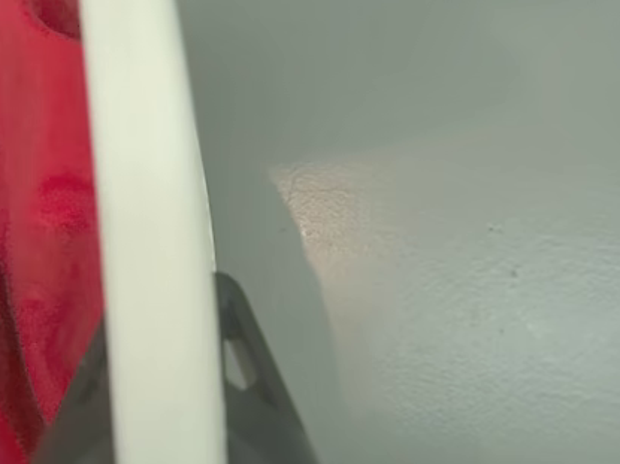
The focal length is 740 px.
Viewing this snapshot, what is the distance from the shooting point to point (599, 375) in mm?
217

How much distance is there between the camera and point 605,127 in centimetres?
22.6

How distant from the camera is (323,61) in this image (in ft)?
0.76

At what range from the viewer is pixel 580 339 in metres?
0.22

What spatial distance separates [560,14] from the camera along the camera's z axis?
0.760 ft

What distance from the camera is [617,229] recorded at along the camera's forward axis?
222 mm

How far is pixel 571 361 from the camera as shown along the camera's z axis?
21.8 centimetres

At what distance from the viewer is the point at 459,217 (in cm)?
22.4

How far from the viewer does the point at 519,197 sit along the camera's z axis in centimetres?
22.4
